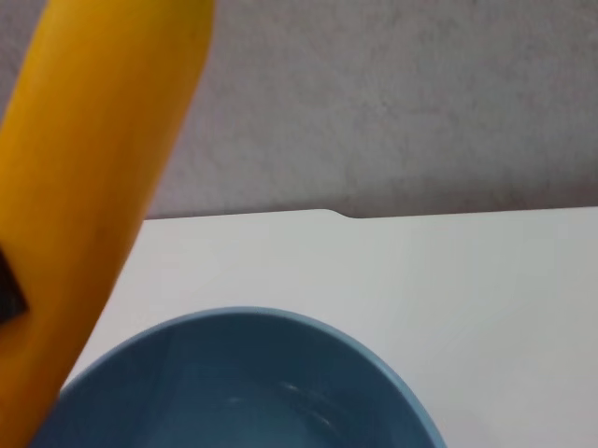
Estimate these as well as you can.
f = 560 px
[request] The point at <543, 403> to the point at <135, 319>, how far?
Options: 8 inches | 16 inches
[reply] 16 inches
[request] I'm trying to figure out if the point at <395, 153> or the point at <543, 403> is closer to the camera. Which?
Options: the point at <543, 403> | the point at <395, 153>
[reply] the point at <543, 403>
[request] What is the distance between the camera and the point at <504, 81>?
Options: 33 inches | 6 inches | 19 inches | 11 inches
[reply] 19 inches
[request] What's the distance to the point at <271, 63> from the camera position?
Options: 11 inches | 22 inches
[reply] 22 inches
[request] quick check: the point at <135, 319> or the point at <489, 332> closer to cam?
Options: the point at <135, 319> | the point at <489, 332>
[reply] the point at <489, 332>
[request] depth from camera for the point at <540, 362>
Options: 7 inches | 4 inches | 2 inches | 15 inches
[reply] 15 inches
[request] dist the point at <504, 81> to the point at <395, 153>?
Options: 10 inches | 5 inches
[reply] 5 inches
